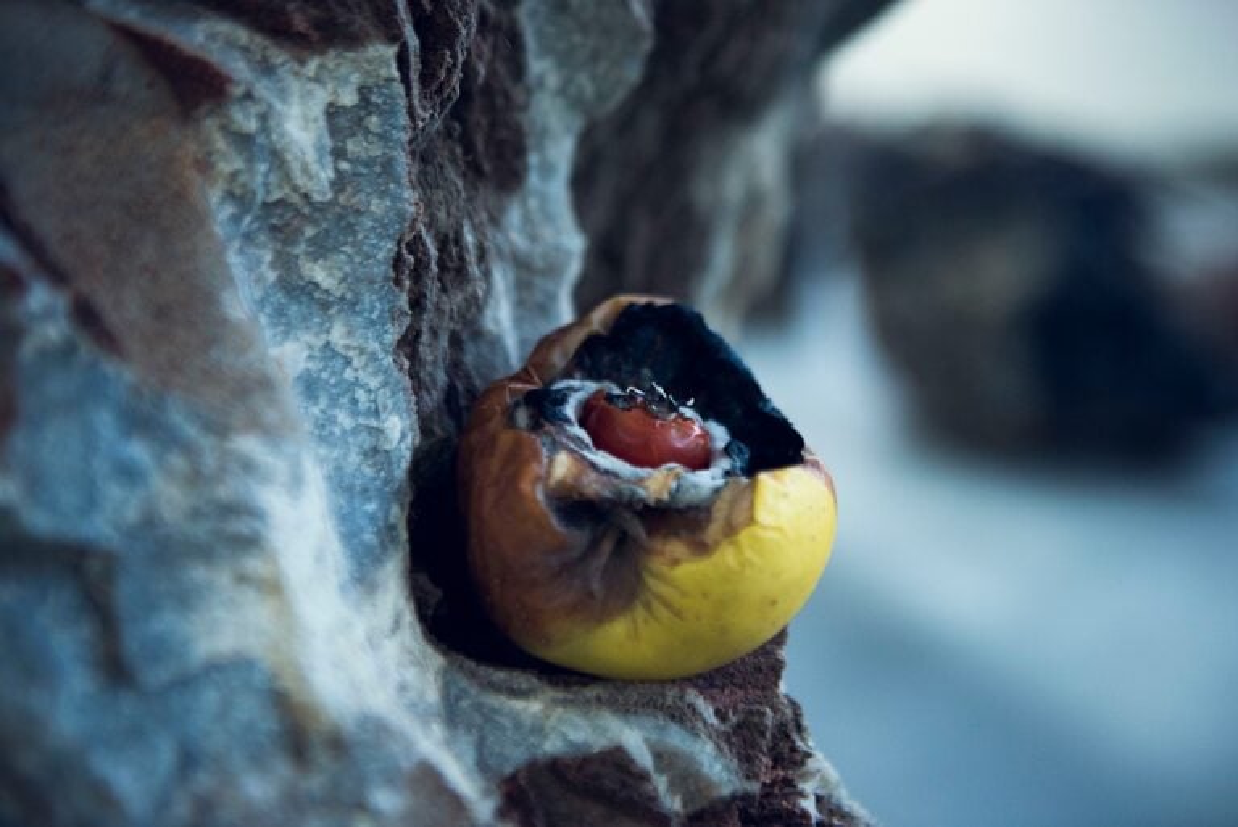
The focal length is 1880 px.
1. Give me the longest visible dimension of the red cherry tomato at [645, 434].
25 millimetres
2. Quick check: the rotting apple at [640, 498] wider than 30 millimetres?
yes
